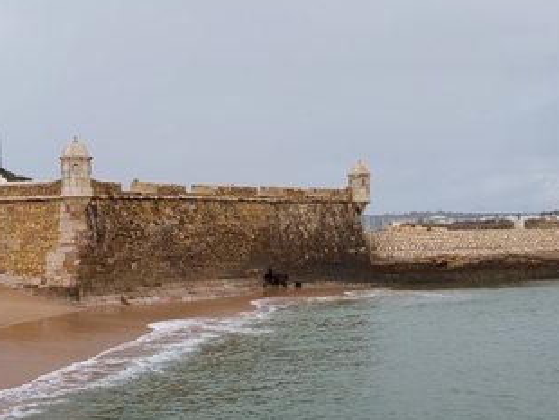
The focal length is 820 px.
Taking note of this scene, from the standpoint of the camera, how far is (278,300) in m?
29.6

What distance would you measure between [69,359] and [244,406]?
5.11m

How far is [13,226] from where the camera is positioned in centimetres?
2528

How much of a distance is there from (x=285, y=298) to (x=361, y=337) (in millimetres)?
10232

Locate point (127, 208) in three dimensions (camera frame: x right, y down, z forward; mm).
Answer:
(-5058, -67, 26935)

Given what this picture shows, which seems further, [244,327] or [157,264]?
[157,264]

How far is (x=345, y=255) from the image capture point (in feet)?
118

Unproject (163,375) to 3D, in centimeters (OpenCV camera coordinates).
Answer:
(-212, 304, 1474)

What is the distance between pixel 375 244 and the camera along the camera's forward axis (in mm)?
39662

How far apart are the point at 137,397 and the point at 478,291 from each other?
82.9 feet

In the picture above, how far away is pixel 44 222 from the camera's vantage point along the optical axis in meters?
24.9

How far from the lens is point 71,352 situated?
1682cm

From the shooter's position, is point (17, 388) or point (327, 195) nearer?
point (17, 388)

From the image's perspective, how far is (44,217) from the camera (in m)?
25.0

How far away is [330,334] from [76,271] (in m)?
8.34

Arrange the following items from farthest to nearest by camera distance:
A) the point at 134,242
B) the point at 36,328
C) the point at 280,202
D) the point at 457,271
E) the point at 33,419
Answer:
the point at 457,271, the point at 280,202, the point at 134,242, the point at 36,328, the point at 33,419

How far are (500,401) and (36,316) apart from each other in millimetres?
12774

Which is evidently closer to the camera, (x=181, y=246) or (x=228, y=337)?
(x=228, y=337)

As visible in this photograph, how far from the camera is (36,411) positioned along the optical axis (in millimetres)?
11565

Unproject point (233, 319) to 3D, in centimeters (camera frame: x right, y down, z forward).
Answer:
(-133, 320, 2371)

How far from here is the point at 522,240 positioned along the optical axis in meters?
45.7

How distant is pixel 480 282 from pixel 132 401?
3073 centimetres

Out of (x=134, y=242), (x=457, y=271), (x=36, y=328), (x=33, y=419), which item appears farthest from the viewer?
(x=457, y=271)
